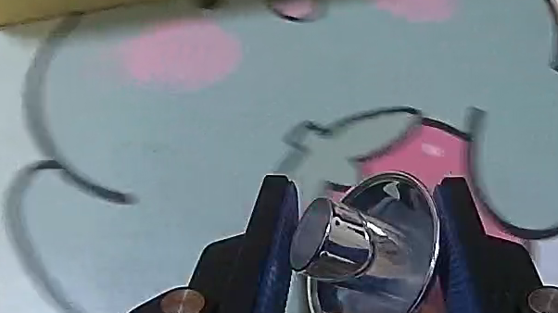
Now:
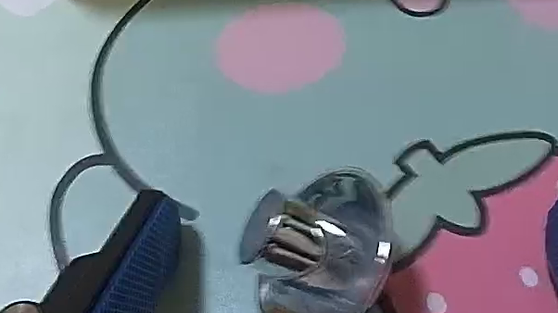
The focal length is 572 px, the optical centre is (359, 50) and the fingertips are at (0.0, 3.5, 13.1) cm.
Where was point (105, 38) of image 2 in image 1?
[30, 62]
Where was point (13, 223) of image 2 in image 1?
out of view
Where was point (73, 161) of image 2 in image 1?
[18, 170]
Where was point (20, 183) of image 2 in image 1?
out of view
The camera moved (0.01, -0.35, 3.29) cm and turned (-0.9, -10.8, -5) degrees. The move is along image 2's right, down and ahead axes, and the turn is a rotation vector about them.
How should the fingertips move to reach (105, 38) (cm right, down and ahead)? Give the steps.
In image 1: (30, 62)
Lens distortion: too large to triangulate
Estimated depth ~ 17.3 cm
Right of the camera ~ -8.3 cm
Down from the camera ~ -0.4 cm
From the fingertips = (right, down, depth) - fingertips = (-8.3, -0.4, 17.3) - (0.0, 3.5, 13.1) = (-8.3, -3.9, 4.2) cm
Between the fingers? no
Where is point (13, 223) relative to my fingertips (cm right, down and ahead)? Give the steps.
In image 1: out of view, so can't triangulate
Estimated depth ~ 13.3 cm
Right of the camera ~ -9.7 cm
Down from the camera ~ 4.8 cm
From the fingertips = (right, down, depth) - fingertips = (-9.7, 4.8, 13.3) - (0.0, 3.5, 13.1) = (-9.7, 1.3, 0.2) cm
Between the fingers? no
